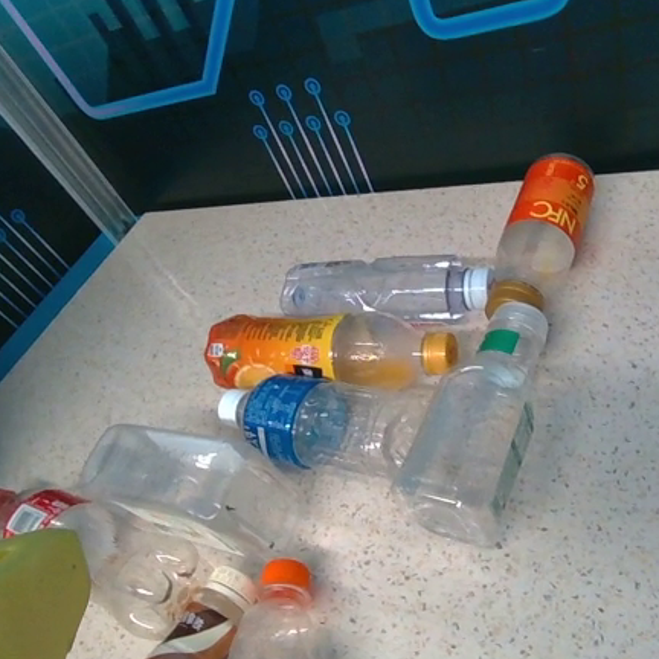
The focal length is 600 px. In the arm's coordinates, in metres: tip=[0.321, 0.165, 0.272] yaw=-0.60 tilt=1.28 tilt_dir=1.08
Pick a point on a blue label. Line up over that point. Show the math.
Blue label: at (272, 406)
Going straight down, the gripper lands: below the image
Error right in the image ≈ -0.147 m
Error up in the image ≈ 0.218 m
Image right, in the arm's axes = (cos(yaw), sin(yaw)) = (cos(-0.60), sin(-0.60)) = (0.825, -0.565)
Image up, in the arm's axes = (-sin(yaw), cos(yaw)) = (0.565, 0.825)
Move = error right · image right + error up · image up = -0.147 · (0.825, -0.565) + 0.218 · (0.565, 0.825) = (0.002, 0.263) m
Target = tip + move = (0.321, 0.165) + (0.002, 0.263) = (0.323, 0.428) m
Distance to move = √(0.002² + 0.263²) = 0.263 m
Lined up already (within 0.02 m)? 0.263 ≥ 0.02, so no
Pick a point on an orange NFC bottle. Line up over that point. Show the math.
Orange NFC bottle: at (546, 220)
Going straight down, the gripper lands: below the image
Error right in the image ≈ 0.064 m
Error up in the image ≈ 0.338 m
Image right, in the arm's axes = (cos(yaw), sin(yaw)) = (cos(-0.60), sin(-0.60)) = (0.825, -0.565)
Image up, in the arm's axes = (-sin(yaw), cos(yaw)) = (0.565, 0.825)
Move = error right · image right + error up · image up = 0.064 · (0.825, -0.565) + 0.338 · (0.565, 0.825) = (0.244, 0.243) m
Target = tip + move = (0.321, 0.165) + (0.244, 0.243) = (0.565, 0.408) m
Distance to move = √(0.244² + 0.243²) = 0.344 m
Lined up already (within 0.02 m)? 0.344 ≥ 0.02, so no
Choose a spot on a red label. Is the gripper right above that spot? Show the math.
Red label: at (38, 510)
Going straight down, the gripper lands: below the image
Error right in the image ≈ -0.330 m
Error up in the image ≈ 0.176 m
Image right, in the arm's axes = (cos(yaw), sin(yaw)) = (cos(-0.60), sin(-0.60)) = (0.825, -0.565)
Image up, in the arm's axes = (-sin(yaw), cos(yaw)) = (0.565, 0.825)
Move = error right · image right + error up · image up = -0.330 · (0.825, -0.565) + 0.176 · (0.565, 0.825) = (-0.173, 0.332) m
Target = tip + move = (0.321, 0.165) + (-0.173, 0.332) = (0.148, 0.497) m
Distance to move = √((-0.173)² + 0.332²) = 0.374 m
Lined up (within 0.02 m)? 0.374 ≥ 0.02, so no
